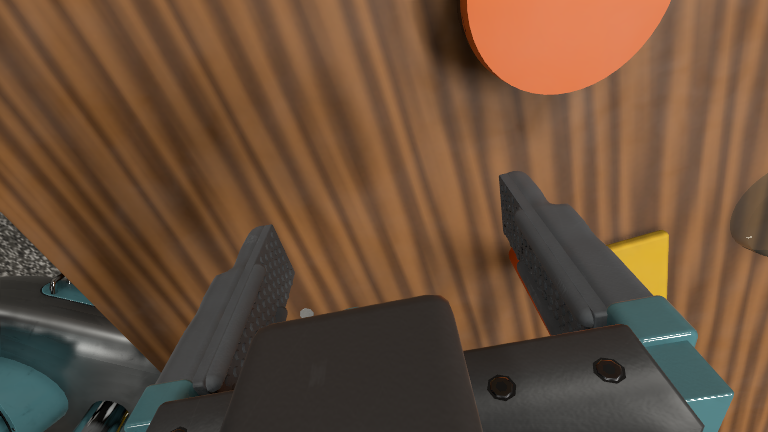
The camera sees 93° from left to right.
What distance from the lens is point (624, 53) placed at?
0.672ft

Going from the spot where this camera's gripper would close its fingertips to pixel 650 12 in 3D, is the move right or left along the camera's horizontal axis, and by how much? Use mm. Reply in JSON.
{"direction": "right", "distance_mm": 139}

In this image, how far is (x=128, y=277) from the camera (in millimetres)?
337

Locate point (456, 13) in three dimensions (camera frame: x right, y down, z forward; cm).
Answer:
(4.7, -13.1, 23.8)

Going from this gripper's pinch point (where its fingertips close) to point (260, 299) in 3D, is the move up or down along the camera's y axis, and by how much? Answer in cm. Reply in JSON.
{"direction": "down", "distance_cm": 2.5}

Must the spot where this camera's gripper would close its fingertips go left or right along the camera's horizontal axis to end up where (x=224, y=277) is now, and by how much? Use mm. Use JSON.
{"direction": "left", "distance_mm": 58}

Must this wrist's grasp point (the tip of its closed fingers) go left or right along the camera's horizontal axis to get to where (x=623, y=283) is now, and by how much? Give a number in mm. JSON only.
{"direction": "right", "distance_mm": 54}

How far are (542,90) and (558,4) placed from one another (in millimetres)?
43

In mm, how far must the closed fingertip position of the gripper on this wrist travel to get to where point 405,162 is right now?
138

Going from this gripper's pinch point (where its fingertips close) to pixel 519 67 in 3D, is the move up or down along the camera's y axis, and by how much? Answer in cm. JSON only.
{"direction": "up", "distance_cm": 8.8}

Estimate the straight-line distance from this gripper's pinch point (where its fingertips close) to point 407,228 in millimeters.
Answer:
160

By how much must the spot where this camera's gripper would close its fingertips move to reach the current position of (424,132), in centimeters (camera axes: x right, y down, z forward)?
(2.8, -6.7, 11.8)

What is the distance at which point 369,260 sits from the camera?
0.33m

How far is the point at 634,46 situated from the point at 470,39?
90 millimetres

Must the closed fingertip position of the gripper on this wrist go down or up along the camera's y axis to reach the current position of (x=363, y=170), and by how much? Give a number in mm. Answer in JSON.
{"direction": "up", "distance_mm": 41}

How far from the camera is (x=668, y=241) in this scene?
12.50 inches

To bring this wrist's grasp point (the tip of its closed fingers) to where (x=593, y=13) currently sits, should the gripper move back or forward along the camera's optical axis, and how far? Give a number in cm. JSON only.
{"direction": "forward", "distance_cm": 3.7}

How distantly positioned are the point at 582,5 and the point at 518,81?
4.6 centimetres

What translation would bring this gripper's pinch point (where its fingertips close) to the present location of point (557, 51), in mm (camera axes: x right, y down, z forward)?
(94, -96, 46)

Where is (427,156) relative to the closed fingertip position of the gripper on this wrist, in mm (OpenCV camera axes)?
(31, -51, 127)
